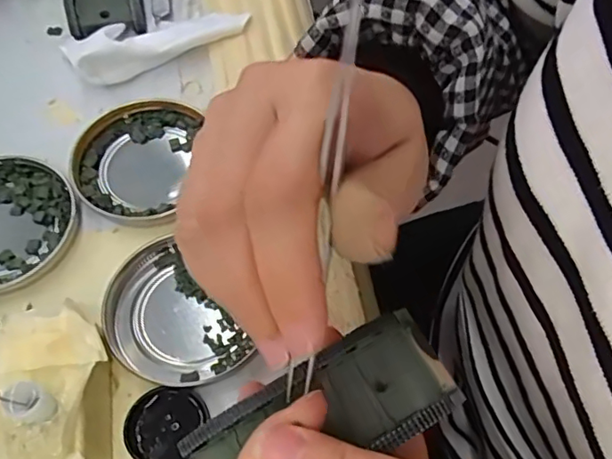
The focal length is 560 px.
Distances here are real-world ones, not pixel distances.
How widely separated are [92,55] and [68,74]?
1.16 inches

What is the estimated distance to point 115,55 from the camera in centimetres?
34.6

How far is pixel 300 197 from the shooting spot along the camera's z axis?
14.1cm

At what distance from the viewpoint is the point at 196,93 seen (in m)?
0.352

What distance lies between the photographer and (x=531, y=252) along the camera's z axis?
0.703 ft

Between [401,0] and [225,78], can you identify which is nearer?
[401,0]

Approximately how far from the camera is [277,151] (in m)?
0.151

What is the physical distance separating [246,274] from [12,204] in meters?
0.212

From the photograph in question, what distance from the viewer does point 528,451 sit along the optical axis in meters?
0.264

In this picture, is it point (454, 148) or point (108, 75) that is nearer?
point (454, 148)

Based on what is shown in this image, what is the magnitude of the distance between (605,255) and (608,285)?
0.034ft

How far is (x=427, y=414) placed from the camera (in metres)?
0.186

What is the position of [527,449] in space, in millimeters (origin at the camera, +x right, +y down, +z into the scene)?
(113, 112, 263)

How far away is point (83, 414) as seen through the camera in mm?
220

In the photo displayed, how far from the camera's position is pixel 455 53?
0.228m

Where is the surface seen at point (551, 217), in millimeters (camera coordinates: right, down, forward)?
(93, -4, 205)

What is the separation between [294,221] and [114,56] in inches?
9.80

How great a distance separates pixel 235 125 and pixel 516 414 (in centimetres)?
20.0

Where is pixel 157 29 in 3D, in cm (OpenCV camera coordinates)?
(-8.9, -12.0, 37.4)

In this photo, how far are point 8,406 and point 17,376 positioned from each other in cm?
2.3
